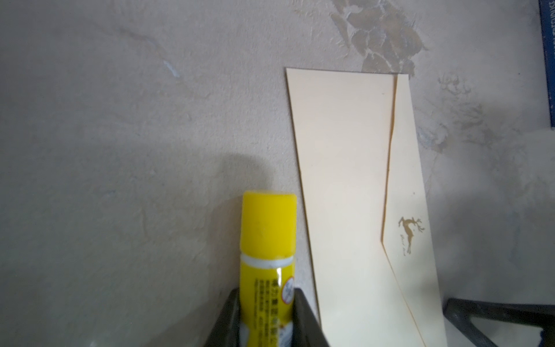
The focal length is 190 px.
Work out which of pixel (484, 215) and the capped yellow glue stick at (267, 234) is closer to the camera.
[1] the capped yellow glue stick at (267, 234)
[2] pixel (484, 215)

[1] the capped yellow glue stick at (267, 234)

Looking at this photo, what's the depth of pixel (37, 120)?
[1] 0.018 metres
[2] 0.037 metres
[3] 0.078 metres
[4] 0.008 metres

[3] 0.078 metres

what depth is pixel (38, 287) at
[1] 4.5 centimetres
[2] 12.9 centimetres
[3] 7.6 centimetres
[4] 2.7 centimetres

[3] 7.6 centimetres

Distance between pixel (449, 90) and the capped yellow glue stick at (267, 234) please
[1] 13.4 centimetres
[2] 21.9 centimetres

[2] 21.9 centimetres

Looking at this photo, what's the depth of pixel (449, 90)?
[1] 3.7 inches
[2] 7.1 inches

[2] 7.1 inches

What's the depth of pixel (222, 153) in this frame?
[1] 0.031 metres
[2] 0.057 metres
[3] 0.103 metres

[3] 0.103 metres

